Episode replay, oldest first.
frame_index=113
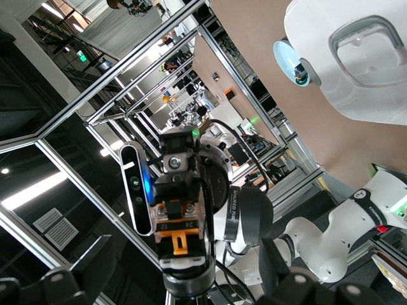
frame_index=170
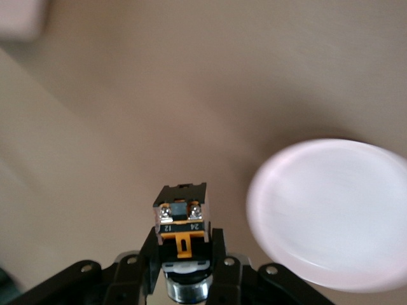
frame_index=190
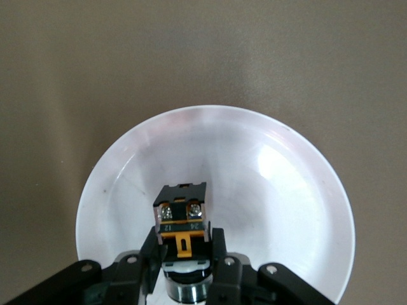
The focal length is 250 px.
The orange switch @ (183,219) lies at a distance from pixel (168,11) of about 133mm.
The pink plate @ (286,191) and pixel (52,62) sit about 184mm from each other.
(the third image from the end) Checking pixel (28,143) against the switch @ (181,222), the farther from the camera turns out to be pixel (28,143).
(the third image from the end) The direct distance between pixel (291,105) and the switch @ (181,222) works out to 1155mm.
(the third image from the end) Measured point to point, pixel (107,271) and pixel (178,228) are 54mm apart.
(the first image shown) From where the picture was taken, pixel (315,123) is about 1086mm away.
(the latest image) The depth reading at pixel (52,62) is 170mm.
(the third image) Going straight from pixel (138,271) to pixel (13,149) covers 146mm.
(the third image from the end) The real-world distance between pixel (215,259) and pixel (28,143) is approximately 1362mm.
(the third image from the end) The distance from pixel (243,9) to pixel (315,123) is 561mm.
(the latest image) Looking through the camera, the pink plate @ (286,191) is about 164mm away.
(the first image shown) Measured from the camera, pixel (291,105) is 1207mm away.
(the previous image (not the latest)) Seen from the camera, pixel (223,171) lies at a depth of 336mm.
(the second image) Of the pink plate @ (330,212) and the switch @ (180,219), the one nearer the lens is the switch.
